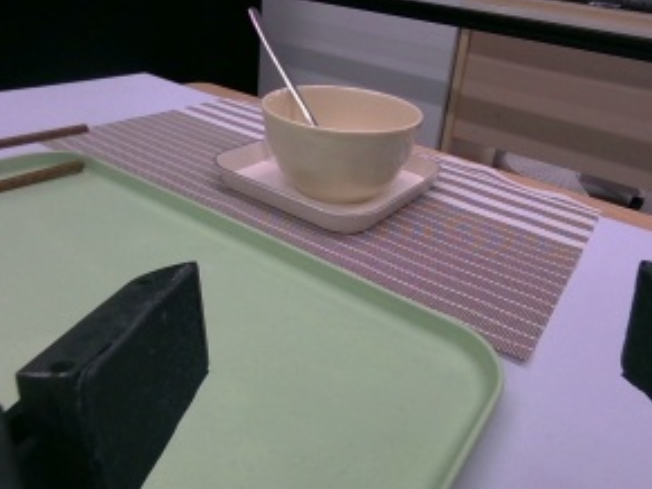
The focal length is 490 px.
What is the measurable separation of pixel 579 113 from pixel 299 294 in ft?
4.290

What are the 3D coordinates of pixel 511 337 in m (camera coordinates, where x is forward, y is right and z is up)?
(0.254, 0.101, -0.050)

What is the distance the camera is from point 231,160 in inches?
16.28

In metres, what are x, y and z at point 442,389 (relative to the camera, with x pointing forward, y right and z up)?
(0.218, 0.054, -0.066)

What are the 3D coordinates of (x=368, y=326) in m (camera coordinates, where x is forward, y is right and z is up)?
(0.252, 0.023, -0.043)

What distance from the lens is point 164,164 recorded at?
1.391 feet

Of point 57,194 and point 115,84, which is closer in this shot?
point 57,194

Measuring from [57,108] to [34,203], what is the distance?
0.240 meters

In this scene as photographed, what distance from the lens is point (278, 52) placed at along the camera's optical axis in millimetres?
1813

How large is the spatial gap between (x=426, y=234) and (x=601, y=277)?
12.2 centimetres

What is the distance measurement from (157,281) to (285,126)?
0.265m

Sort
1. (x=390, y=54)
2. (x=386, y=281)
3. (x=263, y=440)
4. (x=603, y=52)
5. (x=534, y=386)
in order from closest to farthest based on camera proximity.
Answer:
(x=263, y=440), (x=534, y=386), (x=386, y=281), (x=603, y=52), (x=390, y=54)

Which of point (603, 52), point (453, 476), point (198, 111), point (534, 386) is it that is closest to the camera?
point (453, 476)

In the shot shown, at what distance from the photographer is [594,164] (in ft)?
4.356

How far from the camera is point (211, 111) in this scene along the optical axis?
22.49 inches

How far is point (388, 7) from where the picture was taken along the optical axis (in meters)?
1.220

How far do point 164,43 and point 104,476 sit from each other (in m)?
1.481

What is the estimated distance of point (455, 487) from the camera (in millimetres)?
178

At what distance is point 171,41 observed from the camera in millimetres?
1381

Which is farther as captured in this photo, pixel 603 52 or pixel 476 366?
pixel 603 52

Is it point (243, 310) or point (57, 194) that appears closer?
point (243, 310)

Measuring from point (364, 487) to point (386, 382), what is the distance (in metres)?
0.054

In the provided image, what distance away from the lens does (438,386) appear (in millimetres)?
218
